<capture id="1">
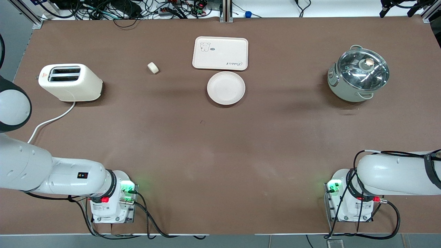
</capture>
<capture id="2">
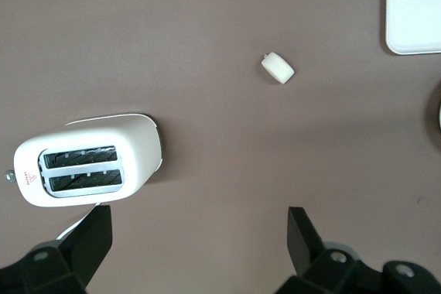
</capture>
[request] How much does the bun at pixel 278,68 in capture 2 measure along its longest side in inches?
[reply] Roughly 2.8 in at its longest.
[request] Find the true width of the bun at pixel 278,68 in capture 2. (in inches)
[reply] Something like 1.6 in.
